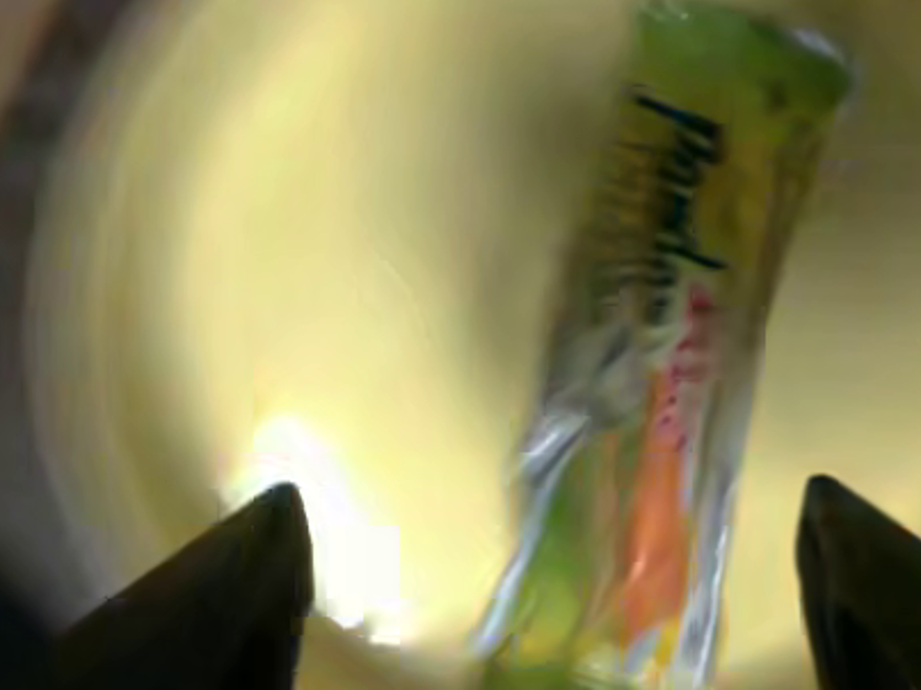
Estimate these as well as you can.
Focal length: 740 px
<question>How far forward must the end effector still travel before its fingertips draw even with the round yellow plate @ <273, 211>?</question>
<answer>7 centimeters or so.</answer>
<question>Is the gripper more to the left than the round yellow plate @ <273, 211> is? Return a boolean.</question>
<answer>False</answer>
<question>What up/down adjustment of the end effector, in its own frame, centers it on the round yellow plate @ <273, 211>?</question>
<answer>You'd move 2 centimeters up.</answer>
